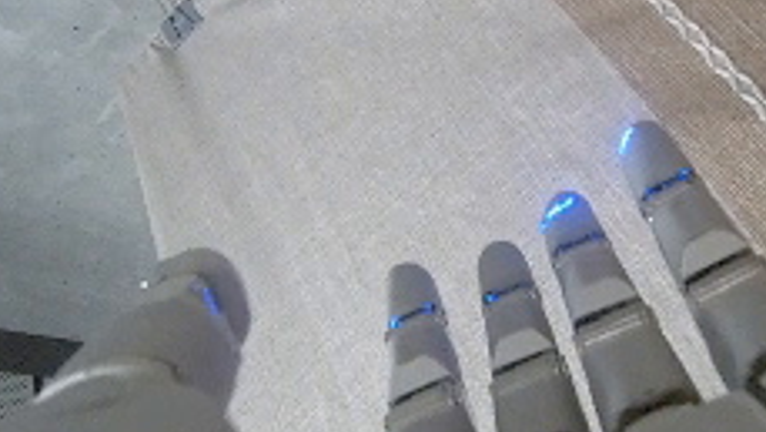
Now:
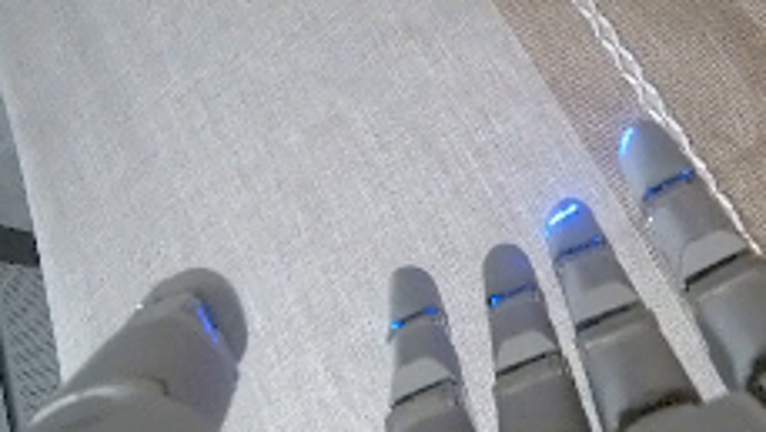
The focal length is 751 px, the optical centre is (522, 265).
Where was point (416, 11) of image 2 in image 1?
[573, 141]
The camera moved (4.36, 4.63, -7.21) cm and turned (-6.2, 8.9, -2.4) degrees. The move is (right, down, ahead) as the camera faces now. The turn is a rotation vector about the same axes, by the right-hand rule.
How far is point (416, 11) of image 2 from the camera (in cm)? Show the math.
Match in image 1: (573, 141)
Lens distortion: small, but non-square pixels can throw off triangulation
Depth by eye ≈ 60.1 cm
